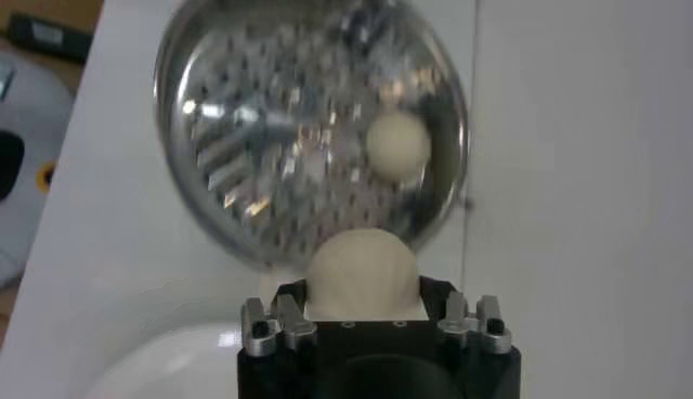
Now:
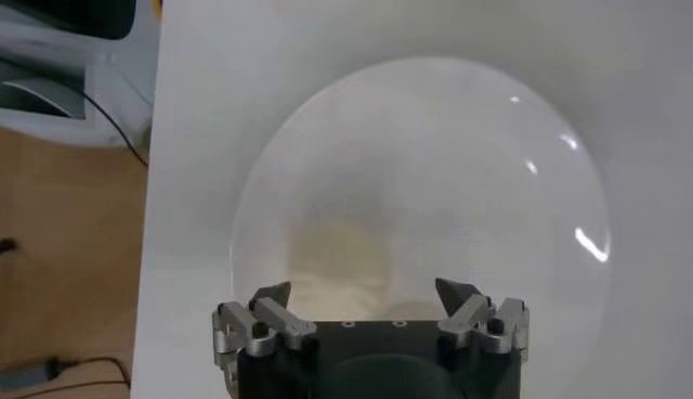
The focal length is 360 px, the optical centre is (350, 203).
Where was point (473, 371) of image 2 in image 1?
on the gripper
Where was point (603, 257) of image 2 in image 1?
out of view
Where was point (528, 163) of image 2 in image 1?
hidden
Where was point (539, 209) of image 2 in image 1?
out of view
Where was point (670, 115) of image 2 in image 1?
hidden
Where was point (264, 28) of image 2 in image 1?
[94, 299]
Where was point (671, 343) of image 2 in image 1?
out of view
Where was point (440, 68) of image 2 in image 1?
[215, 326]
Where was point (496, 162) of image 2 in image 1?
hidden
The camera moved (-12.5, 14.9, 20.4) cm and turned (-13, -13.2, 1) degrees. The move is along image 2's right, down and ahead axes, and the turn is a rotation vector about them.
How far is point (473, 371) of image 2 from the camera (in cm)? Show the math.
Match in image 1: it moves with the camera, so can't triangulate
Depth ≈ 13.7 cm
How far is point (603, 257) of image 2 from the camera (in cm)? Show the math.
Match in image 1: out of view, so can't triangulate
Depth ≈ 30.6 cm
